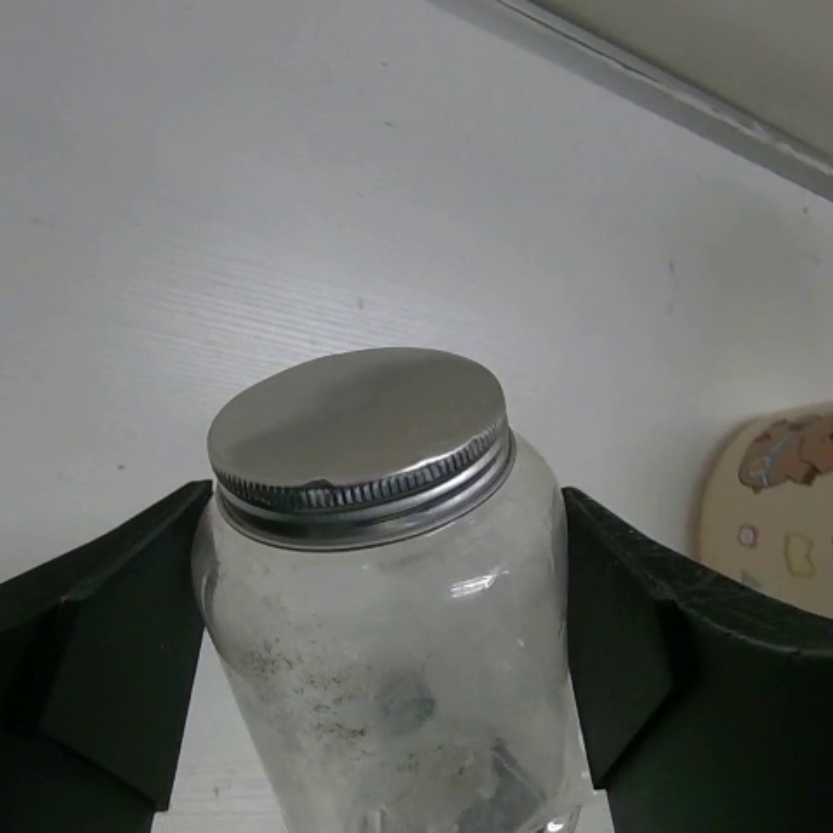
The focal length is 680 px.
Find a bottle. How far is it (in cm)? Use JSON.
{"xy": [380, 559], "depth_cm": 10.7}
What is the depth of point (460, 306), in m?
0.430
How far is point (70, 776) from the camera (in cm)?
8.2
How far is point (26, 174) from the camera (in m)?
0.330
